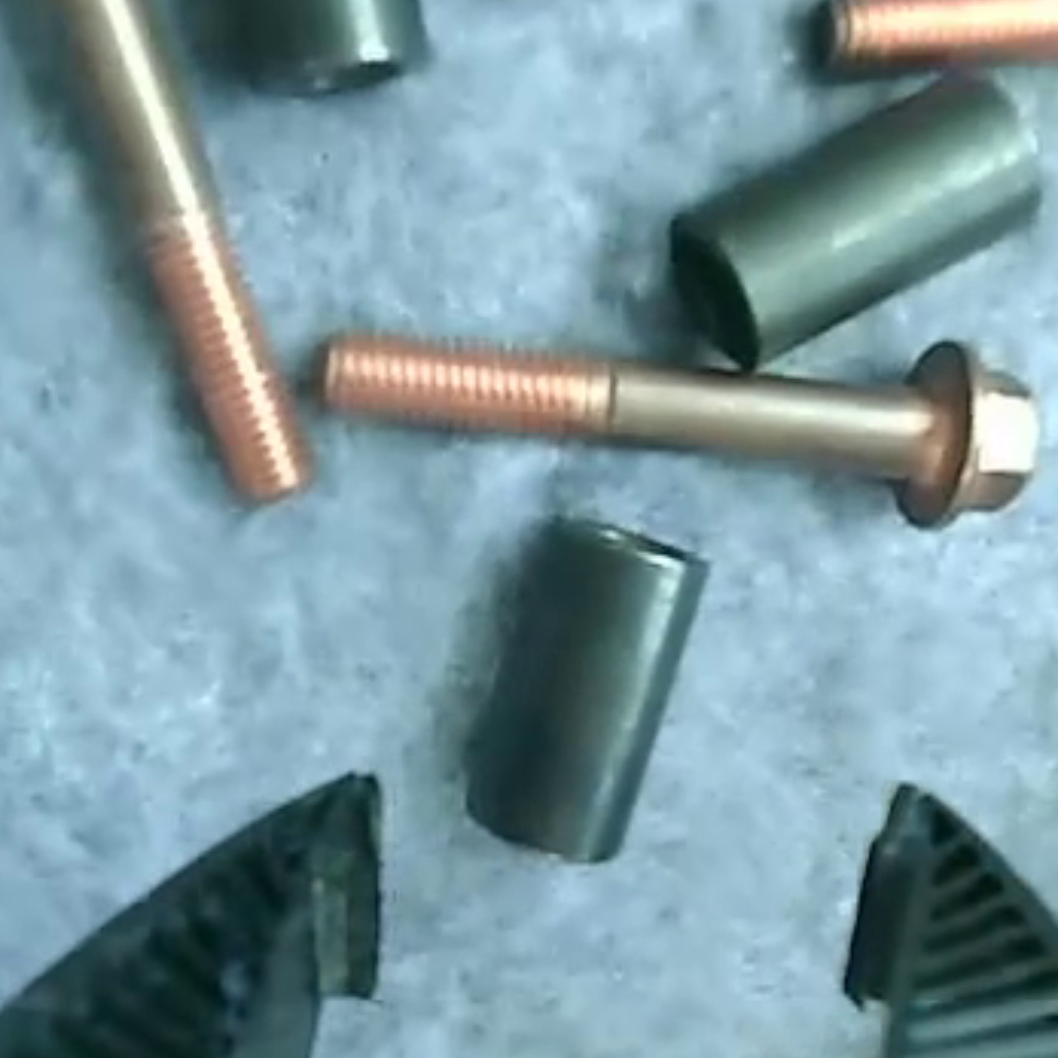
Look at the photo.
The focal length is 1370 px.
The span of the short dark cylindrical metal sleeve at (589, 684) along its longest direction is 3 centimetres.
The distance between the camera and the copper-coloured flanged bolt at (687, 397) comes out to 14 centimetres.
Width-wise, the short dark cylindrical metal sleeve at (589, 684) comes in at 2 centimetres.
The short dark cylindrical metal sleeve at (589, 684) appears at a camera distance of 14 centimetres.
